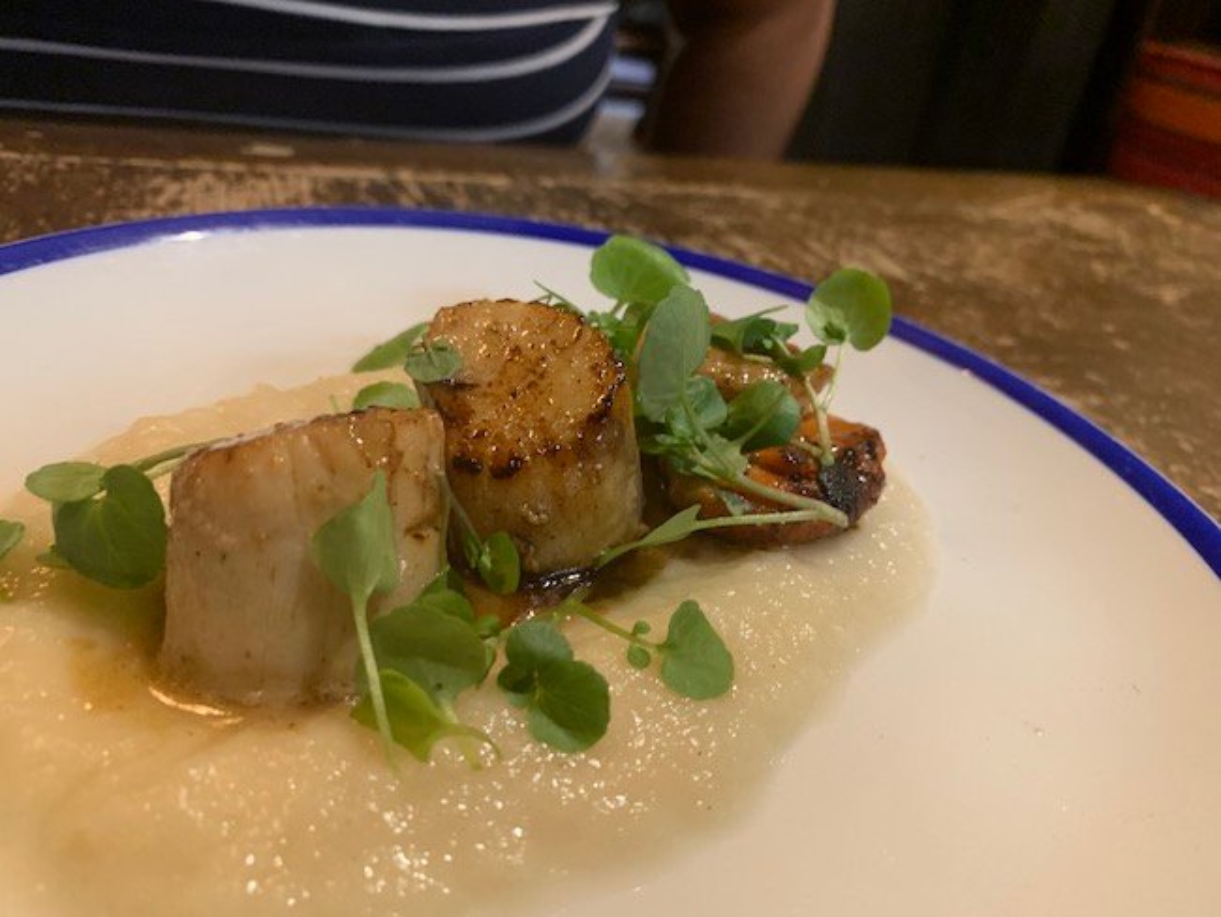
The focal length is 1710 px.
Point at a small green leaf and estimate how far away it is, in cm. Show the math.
Position in the image: (414, 716)
Edge pixels: (365, 696), (494, 748)
Span in pixels = √((494 - 365)² + (748 - 696)²) = 139 px
Actual span ≈ 1.6 cm
Depth = focal length · actual span / span in pixels = 1710 · 1.6 / 139 = 19.7 cm
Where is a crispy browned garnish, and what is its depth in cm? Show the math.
Position in the image: (799, 480)
Edge pixels: (677, 506), (885, 455)
Span in pixels = √((885 - 677)² + (506 - 455)²) = 214 px
Actual span ≈ 3.2 cm
Depth = focal length · actual span / span in pixels = 1710 · 3.2 / 214 = 25.6 cm
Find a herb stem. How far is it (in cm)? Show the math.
Position in the image: (372, 679)
Edge pixels: (354, 594), (395, 771)
Span in pixels = √((395 - 354)² + (771 - 594)²) = 182 px
Actual span ≈ 2.1 cm
Depth = focal length · actual span / span in pixels = 1710 · 2.1 / 182 = 19.7 cm
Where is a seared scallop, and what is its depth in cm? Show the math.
Position in the image: (269, 562)
Edge pixels: (183, 683), (404, 412)
Span in pixels = √((404 - 183)² + (683 - 412)²) = 350 px
Actual span ≈ 4.1 cm
Depth = focal length · actual span / span in pixels = 1710 · 4.1 / 350 = 20.0 cm
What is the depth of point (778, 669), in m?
0.227
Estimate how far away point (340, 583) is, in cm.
20.0
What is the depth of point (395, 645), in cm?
20.6
